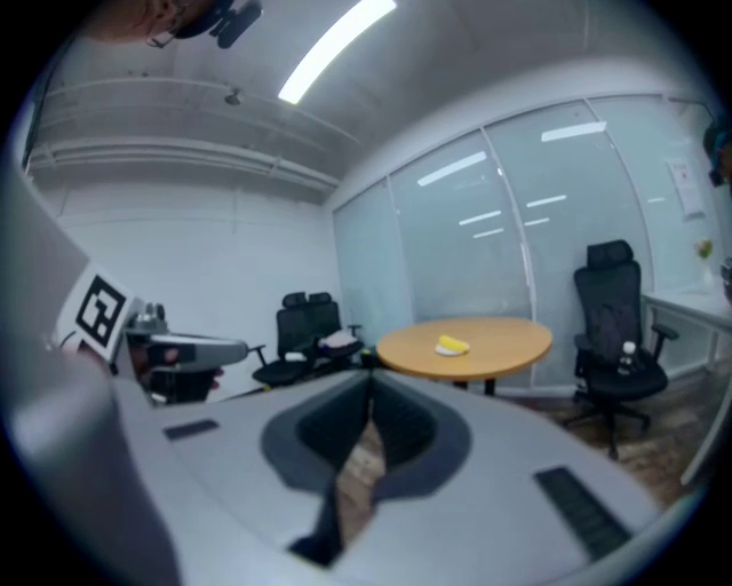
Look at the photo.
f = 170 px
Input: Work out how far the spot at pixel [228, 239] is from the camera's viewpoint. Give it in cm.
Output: roughly 170.1 centimetres
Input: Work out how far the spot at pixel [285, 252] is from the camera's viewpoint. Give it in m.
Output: roughly 2.159 metres
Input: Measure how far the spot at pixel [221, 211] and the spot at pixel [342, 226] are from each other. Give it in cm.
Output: roughly 164.6 centimetres
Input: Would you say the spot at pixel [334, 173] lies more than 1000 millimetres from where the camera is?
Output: yes
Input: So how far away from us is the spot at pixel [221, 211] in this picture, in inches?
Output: roughly 65.5 inches
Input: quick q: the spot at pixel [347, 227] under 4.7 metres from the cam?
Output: yes
